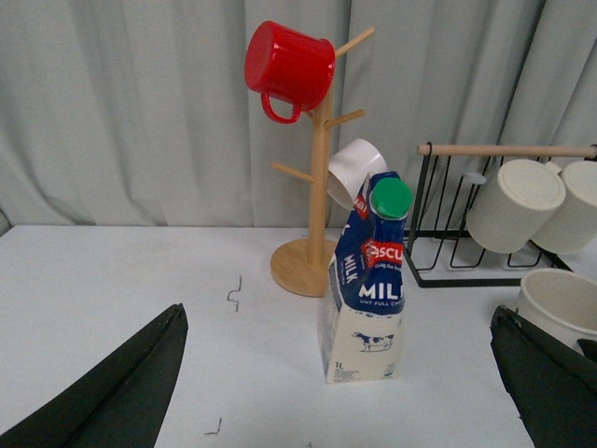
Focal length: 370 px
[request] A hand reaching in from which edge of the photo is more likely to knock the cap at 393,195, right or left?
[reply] right
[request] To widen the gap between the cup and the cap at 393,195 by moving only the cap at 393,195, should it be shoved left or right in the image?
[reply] right
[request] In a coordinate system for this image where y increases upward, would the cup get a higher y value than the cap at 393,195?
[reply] yes
